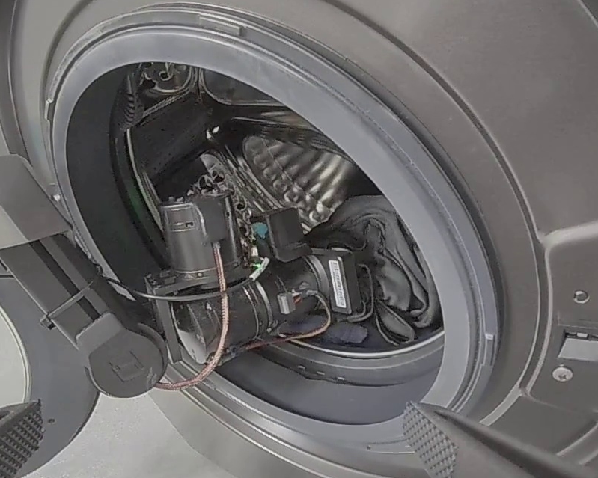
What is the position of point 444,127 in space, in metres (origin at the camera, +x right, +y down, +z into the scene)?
(0.047, -0.034, 0.120)

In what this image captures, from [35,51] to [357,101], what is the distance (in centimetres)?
21.5

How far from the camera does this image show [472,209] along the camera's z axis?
131mm

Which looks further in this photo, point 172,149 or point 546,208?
point 172,149

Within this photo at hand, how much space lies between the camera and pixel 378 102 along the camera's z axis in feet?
0.394

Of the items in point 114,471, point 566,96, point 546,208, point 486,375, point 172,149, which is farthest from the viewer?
point 114,471

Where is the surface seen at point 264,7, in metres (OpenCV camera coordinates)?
(-0.009, -0.079, 0.120)

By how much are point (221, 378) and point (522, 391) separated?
258 mm

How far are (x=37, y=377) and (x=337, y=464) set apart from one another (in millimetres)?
321

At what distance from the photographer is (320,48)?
4.79 inches

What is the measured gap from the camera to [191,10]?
0.128 meters

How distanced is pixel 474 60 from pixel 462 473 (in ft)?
0.346

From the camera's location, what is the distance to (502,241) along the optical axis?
5.24 inches

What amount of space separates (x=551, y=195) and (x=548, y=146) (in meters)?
0.017

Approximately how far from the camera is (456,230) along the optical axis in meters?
0.133

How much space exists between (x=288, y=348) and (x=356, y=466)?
124mm

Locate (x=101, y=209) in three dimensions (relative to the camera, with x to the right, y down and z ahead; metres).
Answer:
(-0.177, -0.026, 0.320)

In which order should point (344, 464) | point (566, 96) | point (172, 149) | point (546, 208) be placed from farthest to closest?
point (172, 149)
point (344, 464)
point (546, 208)
point (566, 96)

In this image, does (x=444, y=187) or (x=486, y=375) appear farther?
(x=486, y=375)

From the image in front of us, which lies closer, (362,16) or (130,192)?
(362,16)

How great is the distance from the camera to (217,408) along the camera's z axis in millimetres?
397

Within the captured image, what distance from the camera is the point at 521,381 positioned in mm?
165

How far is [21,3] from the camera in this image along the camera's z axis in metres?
0.172
